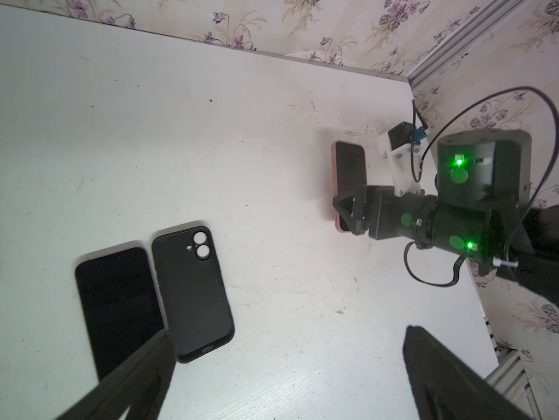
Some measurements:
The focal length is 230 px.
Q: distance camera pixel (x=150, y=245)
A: ~0.315 m.
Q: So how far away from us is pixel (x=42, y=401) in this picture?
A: ~0.248 m.
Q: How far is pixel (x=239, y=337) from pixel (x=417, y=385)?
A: ~0.284 m.
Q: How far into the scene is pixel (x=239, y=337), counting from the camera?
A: ~0.330 m.
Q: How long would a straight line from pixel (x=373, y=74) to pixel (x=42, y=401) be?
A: ~0.799 m.
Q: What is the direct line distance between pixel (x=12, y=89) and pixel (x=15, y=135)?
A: ~0.057 m.
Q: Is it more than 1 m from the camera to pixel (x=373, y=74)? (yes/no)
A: No.
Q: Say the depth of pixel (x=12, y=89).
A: ~0.297 m.
